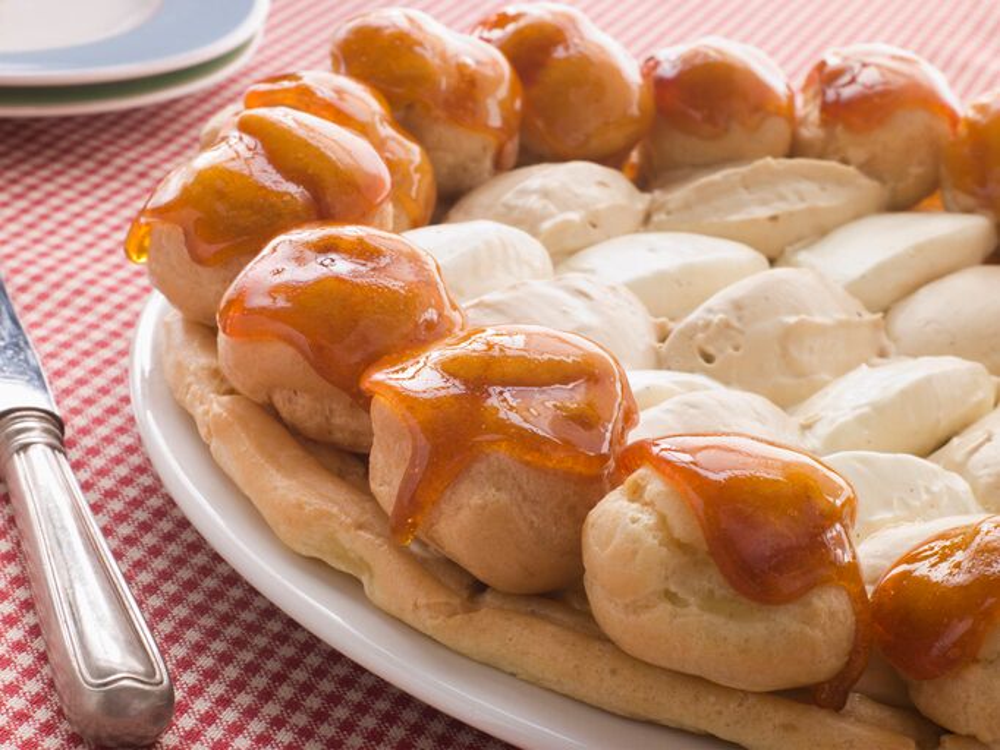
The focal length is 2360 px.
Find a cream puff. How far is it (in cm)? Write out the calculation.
Position in the image: (730, 566)
Edge pixels: (610, 492), (865, 648)
Size in the image = √((865 - 610)² + (648 - 492)²) = 299 px
Real size ≈ 4.6 cm
Depth = focal length × real size / size in the image = 2360 × 4.6 / 299 = 36.3 cm
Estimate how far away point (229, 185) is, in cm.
43.7
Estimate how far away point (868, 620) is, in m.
0.370
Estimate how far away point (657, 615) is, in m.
0.364
